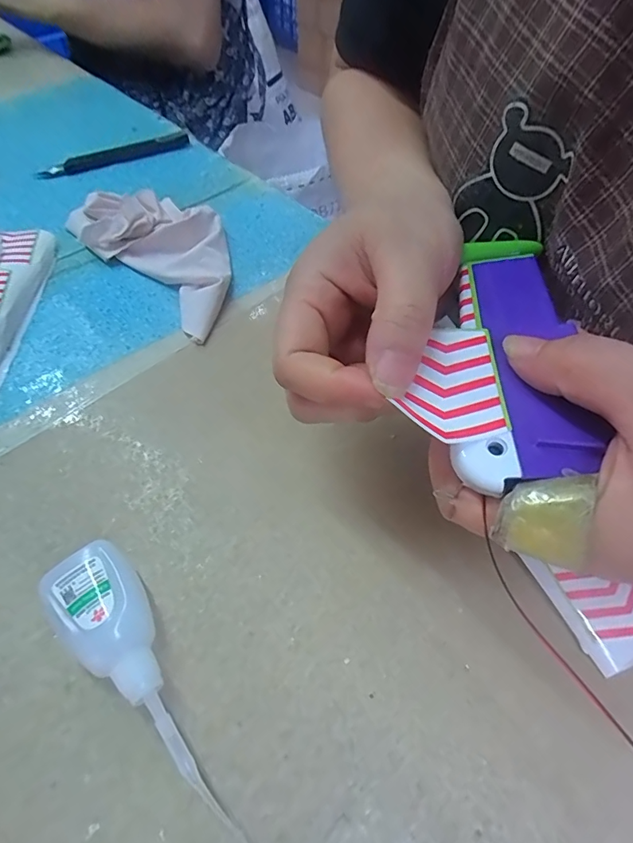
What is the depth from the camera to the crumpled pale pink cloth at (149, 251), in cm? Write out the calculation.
Opposite edges: (87, 196), (220, 312)
True span parallel to the image plane ~ 13.2 cm
Span in pixels = sqrt((220 - 87)**2 + (312 - 196)**2) = 176 px
Focal length ~ 440 px
Depth = focal length * true span / span in pixels = 440 * 13.2 / 176 = 33.0 cm
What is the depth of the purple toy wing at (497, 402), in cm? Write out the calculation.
Opposite edges: (465, 244), (552, 477)
True span parallel to the image plane ~ 9.8 cm
Span in pixels = sqrt((552 - 465)**2 + (477 - 244)**2) = 249 px
Depth = focal length * true span / span in pixels = 440 * 9.8 / 249 = 17.3 cm
